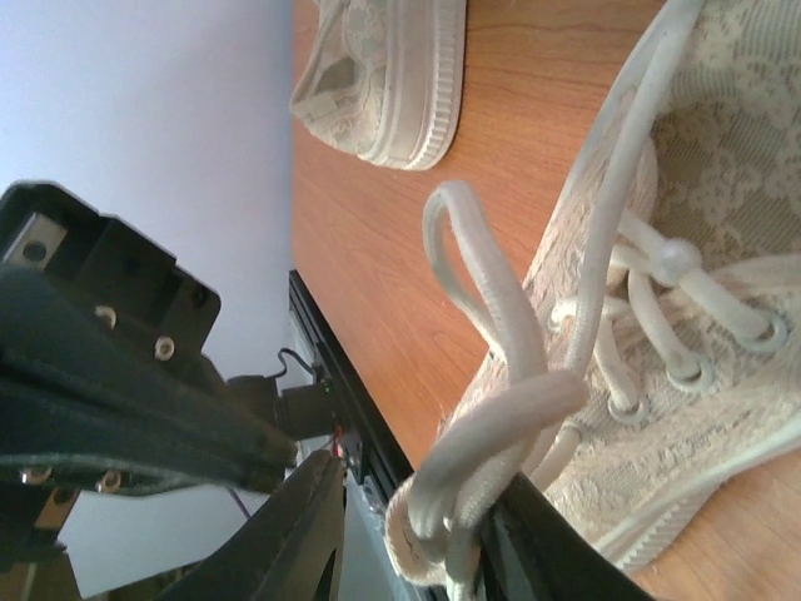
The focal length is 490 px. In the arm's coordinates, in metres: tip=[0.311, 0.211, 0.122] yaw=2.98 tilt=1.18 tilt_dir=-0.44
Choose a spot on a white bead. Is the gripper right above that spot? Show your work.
White bead: at (677, 257)
Going straight down, the gripper lands at: (612, 428)
Gap right in the image ≈ 0.010 m
Gap up in the image ≈ 0.041 m
Image right, in the arm's axes = (cos(yaw), sin(yaw)) = (cos(2.98), sin(2.98)) = (-0.987, 0.161)
Image up, in the arm's axes = (-sin(yaw), cos(yaw)) = (-0.161, -0.987)
Move = gap right × image right + gap up × image up = 0.010 × (-0.987, 0.161) + 0.041 × (-0.161, -0.987) = (-0.016, -0.039) m
Goal = tip + move = (0.311, 0.211) + (-0.016, -0.039) = (0.295, 0.172) m
Length of the move = √((-0.016)² + (-0.039)²) = 0.042 m
Lined up (within 0.02 m)? 0.042 ≥ 0.02, so no
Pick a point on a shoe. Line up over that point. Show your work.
Shoe: at (377, 93)
Going straight down, the gripper lands at: (612, 428)
Gap right in the image ≈ -0.182 m
Gap up in the image ≈ 0.109 m
Image right, in the arm's axes = (cos(yaw), sin(yaw)) = (cos(2.98), sin(2.98)) = (-0.987, 0.161)
Image up, in the arm's axes = (-sin(yaw), cos(yaw)) = (-0.161, -0.987)
Move = gap right × image right + gap up × image up = -0.182 × (-0.987, 0.161) + 0.109 × (-0.161, -0.987) = (0.162, -0.137) m
Goal = tip + move = (0.311, 0.211) + (0.162, -0.137) = (0.473, 0.074) m
Length of the move = √(0.162² + (-0.137)²) = 0.212 m
Lined up to begin with (within 0.02 m)? 0.212 ≥ 0.02, so no
